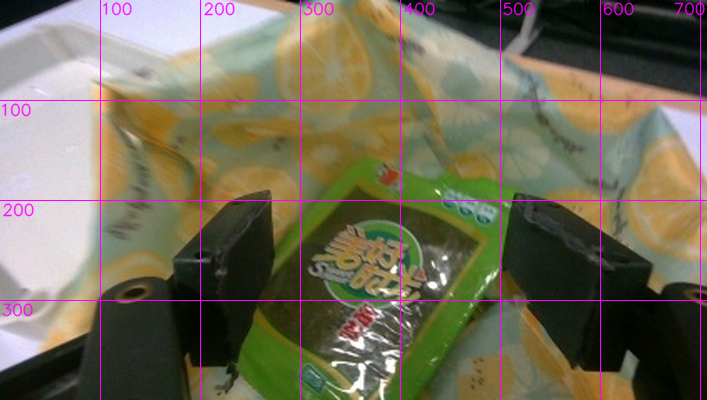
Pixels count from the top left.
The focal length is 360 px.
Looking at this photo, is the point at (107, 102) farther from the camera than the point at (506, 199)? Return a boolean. false
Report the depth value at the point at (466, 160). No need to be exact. Its depth is about 204 mm.
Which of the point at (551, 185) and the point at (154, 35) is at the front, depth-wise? Looks like the point at (551, 185).
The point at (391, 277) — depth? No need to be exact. Close to 176 mm.
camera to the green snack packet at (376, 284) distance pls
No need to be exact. 175 mm, roughly.
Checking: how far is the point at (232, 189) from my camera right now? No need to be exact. The point at (232, 189) sits about 193 mm away.
